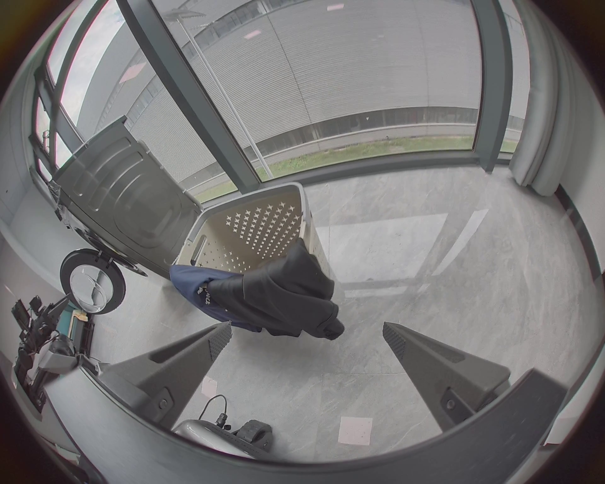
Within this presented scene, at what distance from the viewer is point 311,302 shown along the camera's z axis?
277 mm

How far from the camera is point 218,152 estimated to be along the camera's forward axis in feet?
2.467

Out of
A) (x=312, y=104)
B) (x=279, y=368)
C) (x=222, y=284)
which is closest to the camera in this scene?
(x=222, y=284)

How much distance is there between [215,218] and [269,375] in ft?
1.884

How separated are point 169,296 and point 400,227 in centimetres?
136.9

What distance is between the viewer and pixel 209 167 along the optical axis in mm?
1006

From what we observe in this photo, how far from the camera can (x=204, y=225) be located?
49.9 cm

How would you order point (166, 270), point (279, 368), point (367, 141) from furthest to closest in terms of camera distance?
point (367, 141) → point (166, 270) → point (279, 368)

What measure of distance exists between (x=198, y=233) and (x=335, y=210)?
1.977 feet

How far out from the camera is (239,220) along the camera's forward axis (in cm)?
52.5

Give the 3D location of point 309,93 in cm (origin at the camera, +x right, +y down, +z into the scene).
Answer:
(3.3, -70.6, 61.7)

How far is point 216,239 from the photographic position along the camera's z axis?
541 mm

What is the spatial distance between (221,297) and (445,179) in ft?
3.571

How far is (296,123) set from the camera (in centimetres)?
75.6

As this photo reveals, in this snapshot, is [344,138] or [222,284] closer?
[222,284]

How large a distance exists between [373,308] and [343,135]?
85.1 cm

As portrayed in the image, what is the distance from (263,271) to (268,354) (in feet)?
1.429

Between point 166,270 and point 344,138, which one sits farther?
point 344,138

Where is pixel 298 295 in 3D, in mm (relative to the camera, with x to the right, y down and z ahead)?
(-8, 90, 265)

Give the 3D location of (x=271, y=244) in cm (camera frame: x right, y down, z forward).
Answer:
(-12.4, 1.5, 63.7)

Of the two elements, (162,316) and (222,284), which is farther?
(162,316)

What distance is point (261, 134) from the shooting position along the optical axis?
81.9 cm

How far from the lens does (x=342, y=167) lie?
88.9cm
